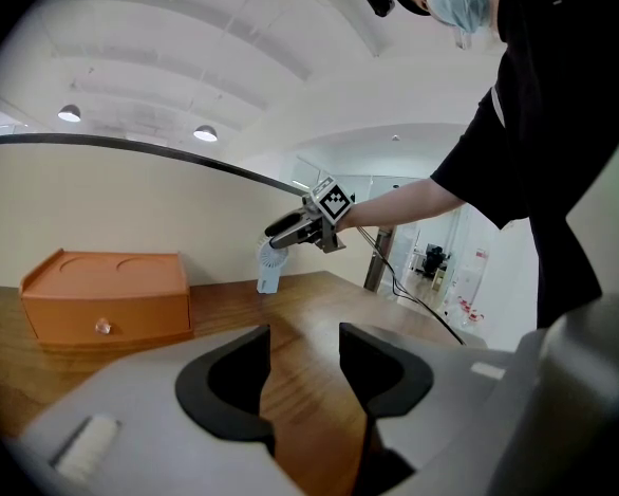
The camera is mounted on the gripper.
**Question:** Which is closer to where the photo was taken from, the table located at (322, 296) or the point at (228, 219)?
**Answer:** The point at (228, 219).

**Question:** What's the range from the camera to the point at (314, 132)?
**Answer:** 2.21 m.

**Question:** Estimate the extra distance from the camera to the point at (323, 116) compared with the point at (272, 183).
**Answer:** 1.67 m.

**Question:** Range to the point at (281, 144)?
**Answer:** 2.75 m.

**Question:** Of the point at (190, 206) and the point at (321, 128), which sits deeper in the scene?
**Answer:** The point at (321, 128).

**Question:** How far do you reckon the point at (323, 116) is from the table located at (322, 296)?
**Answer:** 2.73 m.

